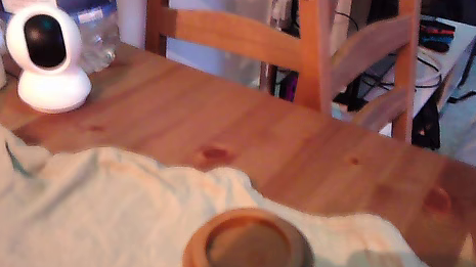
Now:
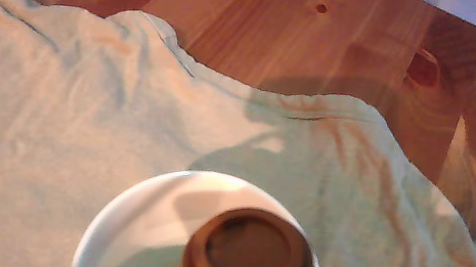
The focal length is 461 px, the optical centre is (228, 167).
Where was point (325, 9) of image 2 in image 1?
[357, 162]
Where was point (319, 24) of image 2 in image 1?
[353, 171]
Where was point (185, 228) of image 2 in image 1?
out of view
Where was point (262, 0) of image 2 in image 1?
[310, 158]
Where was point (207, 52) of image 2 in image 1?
[272, 191]
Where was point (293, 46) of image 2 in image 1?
[333, 187]
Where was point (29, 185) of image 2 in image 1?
out of view
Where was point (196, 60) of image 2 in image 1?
[264, 196]
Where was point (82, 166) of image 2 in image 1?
hidden
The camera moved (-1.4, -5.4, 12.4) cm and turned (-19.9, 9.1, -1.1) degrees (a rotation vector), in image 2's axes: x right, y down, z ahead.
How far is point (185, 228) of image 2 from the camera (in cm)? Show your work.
Same point in image 1: out of view, so can't triangulate
Estimated depth ≈ 18.3 cm
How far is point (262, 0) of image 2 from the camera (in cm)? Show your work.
Same point in image 1: (310, 158)
Lens distortion: small
Corrected for the turn = (310, 158) rotated by (19.9, -9.1, 1.1) degrees = (240, -8)
Shift in x = 240 - 262 = -22 px
Pixels from centre = 240 - 228 = 12 px
Depth = (focal length · move right - pixels from centre · move ahead) / shift = (461 · (-1.4) - 12 · 12.4) / (-22) = (-645.4 - 148.8) / (-22) = -794.2 / (-22) = 36.1 cm
